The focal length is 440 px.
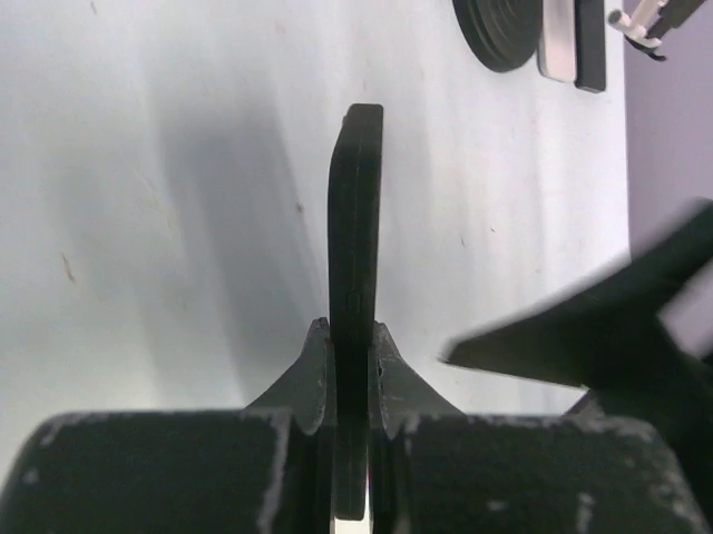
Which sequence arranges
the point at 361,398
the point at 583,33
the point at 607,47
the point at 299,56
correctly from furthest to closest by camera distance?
the point at 607,47, the point at 583,33, the point at 299,56, the point at 361,398

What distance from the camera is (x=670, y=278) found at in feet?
0.55

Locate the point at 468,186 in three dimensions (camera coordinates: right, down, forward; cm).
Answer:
(8.0, -6.3, 32.4)

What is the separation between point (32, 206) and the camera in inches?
5.83

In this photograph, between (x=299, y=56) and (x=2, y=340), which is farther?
(x=299, y=56)

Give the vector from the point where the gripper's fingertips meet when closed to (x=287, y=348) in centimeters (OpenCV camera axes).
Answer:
(-3.5, 2.2, 7.2)

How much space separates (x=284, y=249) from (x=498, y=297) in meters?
0.21

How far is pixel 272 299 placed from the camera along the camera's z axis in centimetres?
21.4

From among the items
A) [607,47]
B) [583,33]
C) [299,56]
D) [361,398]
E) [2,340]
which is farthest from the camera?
[607,47]

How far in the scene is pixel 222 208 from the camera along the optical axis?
7.67 inches

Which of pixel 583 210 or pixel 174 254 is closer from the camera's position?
pixel 174 254

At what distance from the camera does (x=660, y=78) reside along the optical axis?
58.4 centimetres

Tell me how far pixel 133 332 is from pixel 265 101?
120 millimetres

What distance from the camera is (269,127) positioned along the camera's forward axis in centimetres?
20.9

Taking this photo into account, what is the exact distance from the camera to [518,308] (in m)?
0.38

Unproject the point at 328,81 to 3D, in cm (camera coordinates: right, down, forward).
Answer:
(-1.7, -10.1, 23.2)

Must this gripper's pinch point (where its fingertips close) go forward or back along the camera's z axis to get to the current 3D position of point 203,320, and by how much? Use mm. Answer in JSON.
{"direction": "forward", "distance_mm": 41}

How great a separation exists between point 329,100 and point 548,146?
0.26 meters

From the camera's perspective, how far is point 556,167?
42.3cm

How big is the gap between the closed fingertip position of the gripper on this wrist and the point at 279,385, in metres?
0.06

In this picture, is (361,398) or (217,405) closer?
(361,398)

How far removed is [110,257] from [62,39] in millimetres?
78

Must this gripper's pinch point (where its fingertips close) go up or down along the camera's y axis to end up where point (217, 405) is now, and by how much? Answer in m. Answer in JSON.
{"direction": "down", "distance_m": 0.044}

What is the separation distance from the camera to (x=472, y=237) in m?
0.33

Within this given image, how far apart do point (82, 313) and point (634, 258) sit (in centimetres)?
22.0

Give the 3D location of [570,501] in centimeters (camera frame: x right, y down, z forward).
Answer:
(1.5, 1.6, 3.0)

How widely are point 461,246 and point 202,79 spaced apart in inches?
8.15
